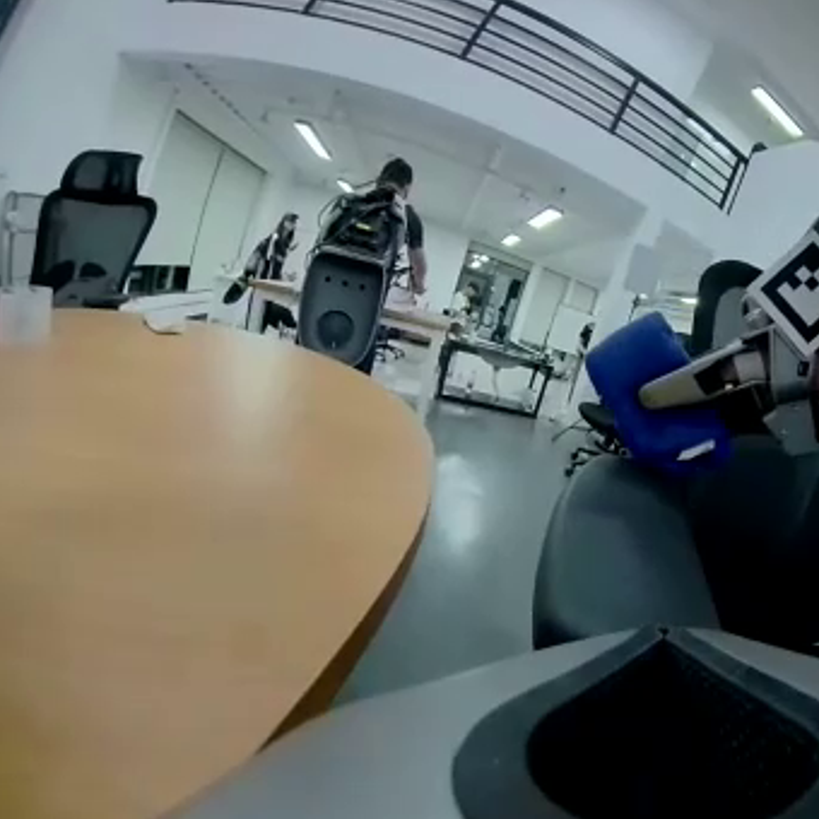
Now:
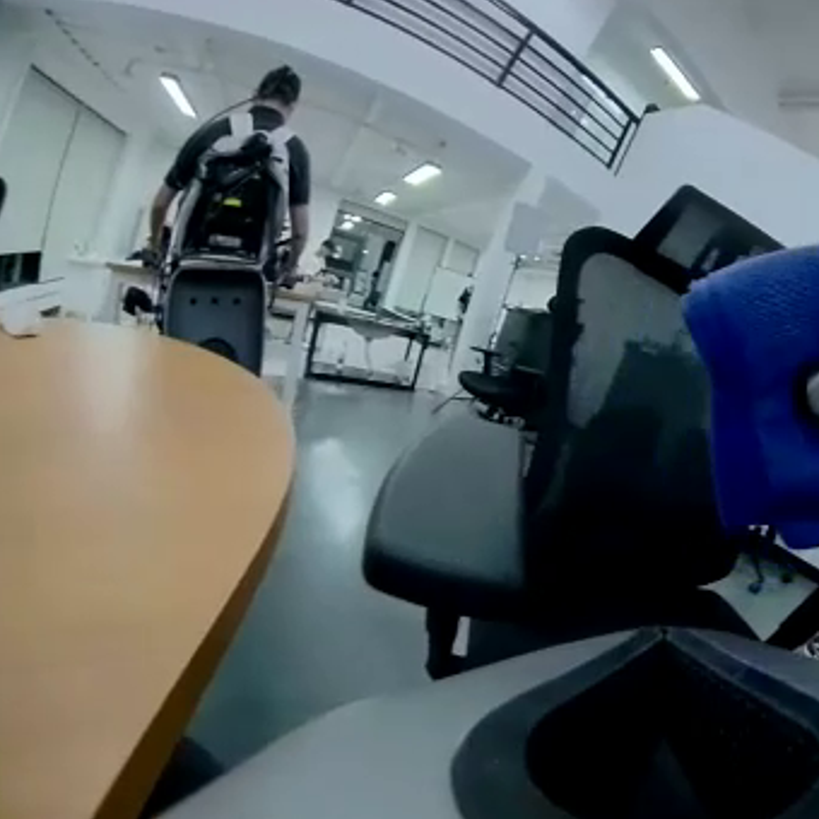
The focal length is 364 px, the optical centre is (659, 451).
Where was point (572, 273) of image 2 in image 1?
[709, 306]
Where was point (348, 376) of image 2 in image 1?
[476, 401]
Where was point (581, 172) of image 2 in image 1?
[695, 213]
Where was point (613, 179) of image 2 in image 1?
[725, 218]
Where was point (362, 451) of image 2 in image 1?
[484, 469]
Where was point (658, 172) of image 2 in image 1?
[769, 210]
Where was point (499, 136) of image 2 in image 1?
[616, 180]
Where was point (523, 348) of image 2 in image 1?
hidden
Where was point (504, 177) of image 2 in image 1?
[622, 219]
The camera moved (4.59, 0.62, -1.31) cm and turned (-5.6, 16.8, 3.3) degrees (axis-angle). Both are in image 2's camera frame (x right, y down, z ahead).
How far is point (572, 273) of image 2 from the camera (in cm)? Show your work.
In image 1: (709, 306)
Lens distortion: too large to triangulate
Depth: about 50.6 cm
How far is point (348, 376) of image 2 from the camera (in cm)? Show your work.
In image 1: (476, 401)
Lens distortion: too large to triangulate
Depth: about 250.7 cm
